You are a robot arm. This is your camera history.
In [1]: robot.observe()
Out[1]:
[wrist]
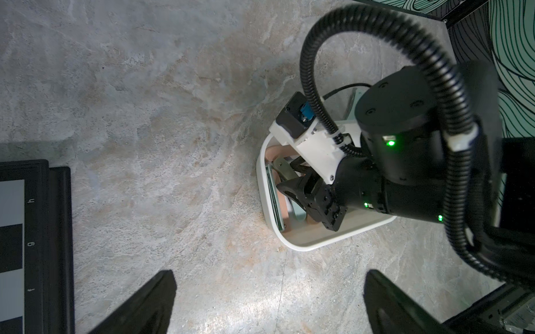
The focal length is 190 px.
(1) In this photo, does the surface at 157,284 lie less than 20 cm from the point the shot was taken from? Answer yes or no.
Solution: yes
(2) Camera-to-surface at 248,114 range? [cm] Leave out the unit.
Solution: 33.0
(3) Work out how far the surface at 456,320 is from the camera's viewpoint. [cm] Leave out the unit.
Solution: 40.5
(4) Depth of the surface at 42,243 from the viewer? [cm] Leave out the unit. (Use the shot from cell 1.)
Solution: 19.1
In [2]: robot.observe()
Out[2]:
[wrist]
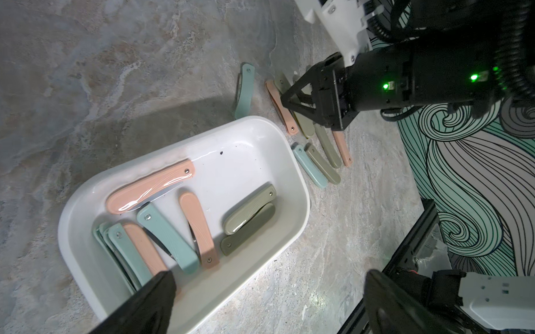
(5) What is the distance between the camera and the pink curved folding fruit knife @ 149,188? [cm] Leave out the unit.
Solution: 22.6
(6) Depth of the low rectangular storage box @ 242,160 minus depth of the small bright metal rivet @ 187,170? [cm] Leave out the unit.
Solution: 5.0
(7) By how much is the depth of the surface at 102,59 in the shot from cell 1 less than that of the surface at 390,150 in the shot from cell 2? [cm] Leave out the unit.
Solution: 26.0
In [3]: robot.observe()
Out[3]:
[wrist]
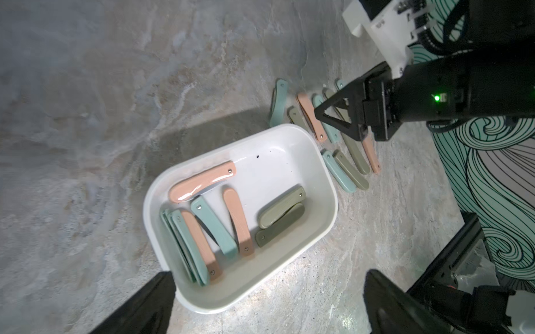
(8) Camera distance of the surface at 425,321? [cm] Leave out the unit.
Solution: 6.3
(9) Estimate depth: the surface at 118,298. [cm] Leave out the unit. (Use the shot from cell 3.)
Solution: 22.9
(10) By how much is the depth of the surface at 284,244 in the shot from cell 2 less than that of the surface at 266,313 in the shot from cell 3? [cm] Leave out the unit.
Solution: 4.7
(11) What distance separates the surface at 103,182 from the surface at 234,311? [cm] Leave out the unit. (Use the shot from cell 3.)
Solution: 23.9
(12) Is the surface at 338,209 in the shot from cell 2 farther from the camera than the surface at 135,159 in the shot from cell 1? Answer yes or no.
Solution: yes
